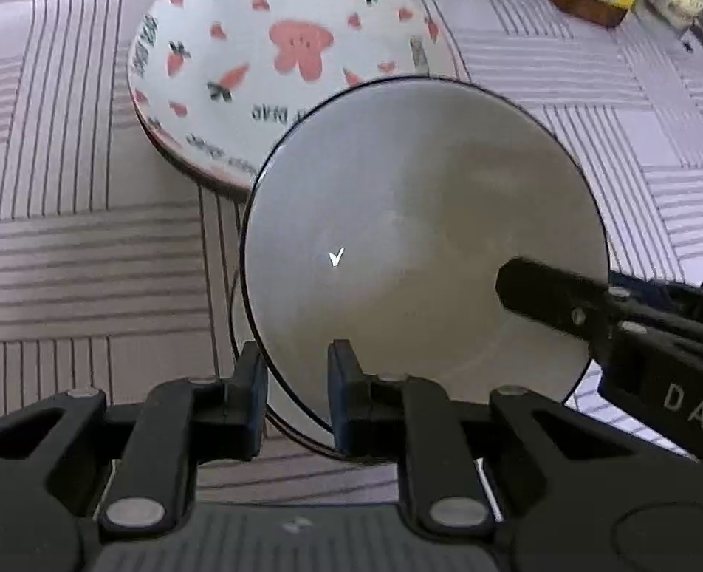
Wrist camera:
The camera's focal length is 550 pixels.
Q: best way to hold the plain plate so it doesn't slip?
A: Grip it firmly by the rim
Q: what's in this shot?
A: Black gripper fingers are at a plain whitish plate with a dark rim, with a second dark-rimmed piece under it and a plate printed with pink and red drawings behind, all on a pale line-patterned tablecloth.
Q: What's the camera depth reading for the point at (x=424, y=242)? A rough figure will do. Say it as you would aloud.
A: eighteen centimetres
